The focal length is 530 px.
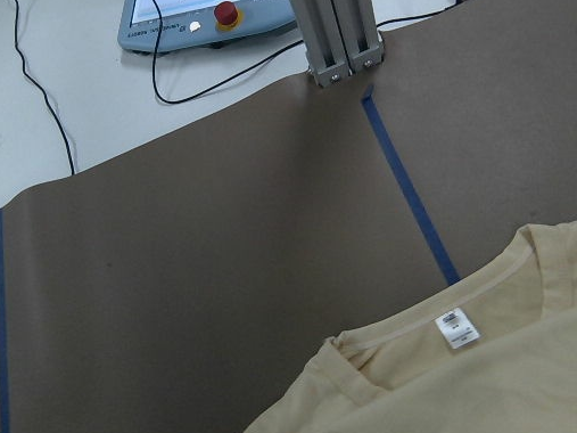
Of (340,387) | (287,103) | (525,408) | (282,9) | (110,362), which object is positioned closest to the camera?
(525,408)

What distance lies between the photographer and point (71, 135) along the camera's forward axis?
2.324 ft

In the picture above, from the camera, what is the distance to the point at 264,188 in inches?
18.74

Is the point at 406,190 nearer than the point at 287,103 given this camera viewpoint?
Yes

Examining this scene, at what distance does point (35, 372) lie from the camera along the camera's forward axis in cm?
46.8

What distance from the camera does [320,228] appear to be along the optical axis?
1.465 feet

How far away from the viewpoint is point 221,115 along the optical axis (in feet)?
1.709

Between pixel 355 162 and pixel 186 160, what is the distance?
0.168 metres

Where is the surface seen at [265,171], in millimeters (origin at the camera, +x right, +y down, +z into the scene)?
(-21, -41, 482)

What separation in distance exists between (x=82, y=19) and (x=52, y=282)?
48.3 cm

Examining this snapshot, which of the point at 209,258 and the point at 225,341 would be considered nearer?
the point at 225,341

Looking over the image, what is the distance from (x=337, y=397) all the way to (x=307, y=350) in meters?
0.040

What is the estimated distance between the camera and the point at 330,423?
1.261ft

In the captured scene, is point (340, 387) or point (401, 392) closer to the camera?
point (401, 392)

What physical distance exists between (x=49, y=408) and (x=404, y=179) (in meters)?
0.359

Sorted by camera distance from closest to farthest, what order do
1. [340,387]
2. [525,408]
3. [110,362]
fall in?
[525,408] → [340,387] → [110,362]

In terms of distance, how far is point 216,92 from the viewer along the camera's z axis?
2.185 ft

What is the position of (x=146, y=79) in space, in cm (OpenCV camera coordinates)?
(-19.6, -18.9, 71.0)

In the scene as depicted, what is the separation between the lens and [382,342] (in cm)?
39.7

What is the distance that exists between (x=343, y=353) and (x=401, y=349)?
1.69 inches

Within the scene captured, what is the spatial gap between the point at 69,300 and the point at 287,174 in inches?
9.20

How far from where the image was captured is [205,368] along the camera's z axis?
42.7 centimetres

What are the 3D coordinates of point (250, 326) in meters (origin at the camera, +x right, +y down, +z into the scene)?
(-0.031, 0.089, 0.430)
